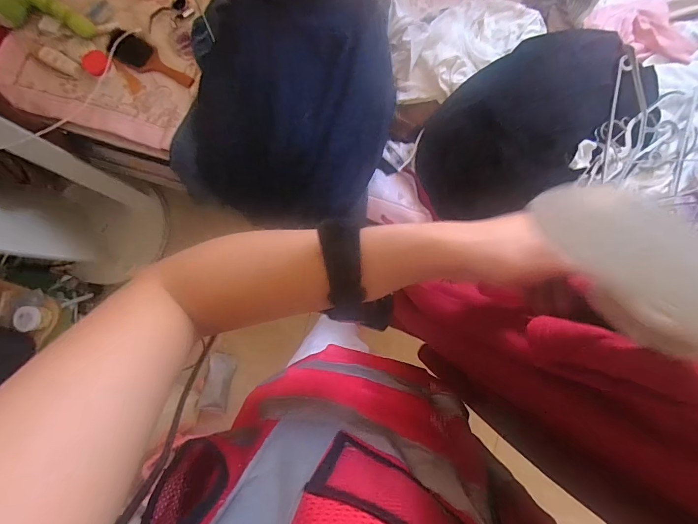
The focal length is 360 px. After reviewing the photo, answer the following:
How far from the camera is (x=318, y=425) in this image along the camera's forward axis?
0.27 m

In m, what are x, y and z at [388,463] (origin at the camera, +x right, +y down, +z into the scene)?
(0.029, 0.147, 0.259)

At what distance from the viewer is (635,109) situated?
2.896 ft

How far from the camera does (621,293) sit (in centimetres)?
10.1

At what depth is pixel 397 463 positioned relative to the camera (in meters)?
0.27

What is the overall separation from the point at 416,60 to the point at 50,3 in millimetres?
898

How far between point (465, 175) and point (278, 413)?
29.29 inches

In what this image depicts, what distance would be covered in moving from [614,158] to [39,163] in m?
1.43

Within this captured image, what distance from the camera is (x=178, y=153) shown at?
89.4cm

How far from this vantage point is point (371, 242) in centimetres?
24.5

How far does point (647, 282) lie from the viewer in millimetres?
98

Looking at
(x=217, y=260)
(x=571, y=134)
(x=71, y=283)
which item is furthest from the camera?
(x=71, y=283)

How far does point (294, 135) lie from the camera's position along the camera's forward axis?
816 millimetres

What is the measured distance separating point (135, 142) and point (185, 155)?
0.393 ft

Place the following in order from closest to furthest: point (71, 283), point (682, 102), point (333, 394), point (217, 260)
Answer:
point (217, 260)
point (333, 394)
point (682, 102)
point (71, 283)

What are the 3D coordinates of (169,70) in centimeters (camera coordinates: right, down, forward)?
(-46.1, -49.1, 91.2)

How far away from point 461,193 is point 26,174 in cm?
111.1

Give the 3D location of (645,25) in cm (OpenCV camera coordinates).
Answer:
(74.0, -58.9, 88.9)

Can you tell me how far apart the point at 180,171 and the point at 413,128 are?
1.989ft

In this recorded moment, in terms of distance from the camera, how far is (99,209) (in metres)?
1.18

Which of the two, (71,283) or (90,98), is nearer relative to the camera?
(90,98)

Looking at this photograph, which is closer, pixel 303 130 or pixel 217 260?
pixel 217 260
